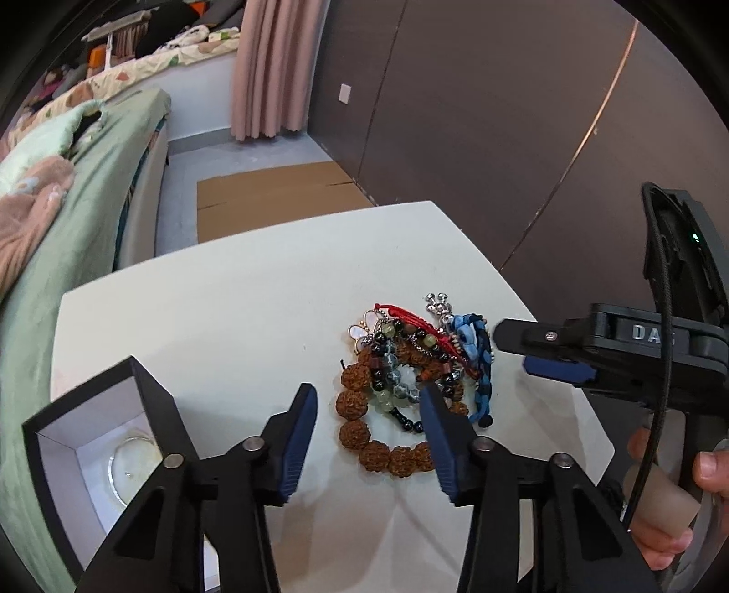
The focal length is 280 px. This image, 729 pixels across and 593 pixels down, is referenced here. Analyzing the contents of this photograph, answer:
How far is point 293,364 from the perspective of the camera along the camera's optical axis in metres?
0.183

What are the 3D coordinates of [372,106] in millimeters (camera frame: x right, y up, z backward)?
(22, 817, -866)

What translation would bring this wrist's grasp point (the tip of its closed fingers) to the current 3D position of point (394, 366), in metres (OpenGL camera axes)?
(0.017, 0.005, -0.040)

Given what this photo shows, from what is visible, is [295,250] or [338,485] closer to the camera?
[338,485]

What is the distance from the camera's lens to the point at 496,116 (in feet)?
1.617

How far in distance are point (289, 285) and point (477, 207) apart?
0.622 m

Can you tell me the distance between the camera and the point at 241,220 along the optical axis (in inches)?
35.22

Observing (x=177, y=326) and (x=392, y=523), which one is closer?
(x=392, y=523)

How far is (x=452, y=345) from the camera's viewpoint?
184 millimetres

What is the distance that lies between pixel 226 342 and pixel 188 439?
7.3cm

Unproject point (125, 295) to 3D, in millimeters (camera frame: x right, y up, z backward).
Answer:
(-208, 19, -175)

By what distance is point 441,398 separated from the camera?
0.339ft

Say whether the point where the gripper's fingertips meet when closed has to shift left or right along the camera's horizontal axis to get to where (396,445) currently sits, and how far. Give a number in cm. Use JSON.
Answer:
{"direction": "right", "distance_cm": 1.9}

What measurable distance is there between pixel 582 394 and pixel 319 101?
1.666m

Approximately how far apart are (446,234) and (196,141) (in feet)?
5.303

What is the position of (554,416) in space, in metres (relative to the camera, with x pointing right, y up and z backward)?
(0.162, -0.085, -0.192)

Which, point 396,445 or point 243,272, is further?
point 243,272

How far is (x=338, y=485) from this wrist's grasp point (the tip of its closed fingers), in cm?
6.8

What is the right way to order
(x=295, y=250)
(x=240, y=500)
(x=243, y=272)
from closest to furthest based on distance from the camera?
(x=240, y=500) → (x=243, y=272) → (x=295, y=250)

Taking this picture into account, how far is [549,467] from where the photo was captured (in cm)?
6.1

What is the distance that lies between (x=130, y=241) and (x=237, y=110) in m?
1.072

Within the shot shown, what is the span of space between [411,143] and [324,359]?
2.801 feet

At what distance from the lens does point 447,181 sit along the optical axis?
71.4cm

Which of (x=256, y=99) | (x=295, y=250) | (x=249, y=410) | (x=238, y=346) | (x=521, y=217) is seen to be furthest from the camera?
(x=256, y=99)

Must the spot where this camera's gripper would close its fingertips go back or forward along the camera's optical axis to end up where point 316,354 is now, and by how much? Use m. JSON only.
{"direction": "forward", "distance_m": 0.060}

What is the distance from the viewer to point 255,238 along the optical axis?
0.240 meters

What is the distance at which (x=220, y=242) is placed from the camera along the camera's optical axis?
229 millimetres
